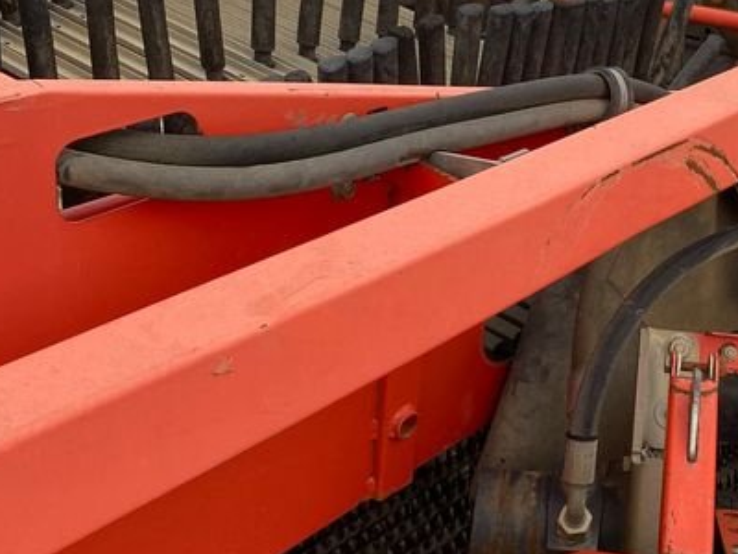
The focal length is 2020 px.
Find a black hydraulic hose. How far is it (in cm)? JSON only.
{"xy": [358, 126], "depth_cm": 263.8}
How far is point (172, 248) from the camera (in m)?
2.56
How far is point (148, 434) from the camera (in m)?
1.93
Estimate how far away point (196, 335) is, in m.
1.98
